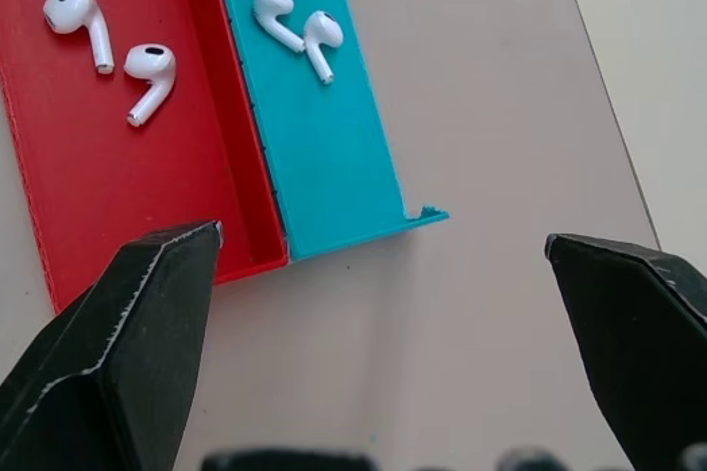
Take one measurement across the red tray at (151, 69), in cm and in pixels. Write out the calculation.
Physical size ≈ 7.9 cm
Edges: (5, 107), (234, 49)
Size in pixels = √((234 - 5)² + (107 - 49)²) = 236 px
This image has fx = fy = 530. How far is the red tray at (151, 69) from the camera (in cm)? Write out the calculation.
Depth = focal length · physical size / size in pixels = 530 · 7.9 / 236 = 17.7 cm
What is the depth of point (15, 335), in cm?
16.9
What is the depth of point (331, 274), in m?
0.223
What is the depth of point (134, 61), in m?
0.192
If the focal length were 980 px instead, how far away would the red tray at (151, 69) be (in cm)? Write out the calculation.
Depth = focal length · physical size / size in pixels = 980 · 7.9 / 236 = 32.8 cm
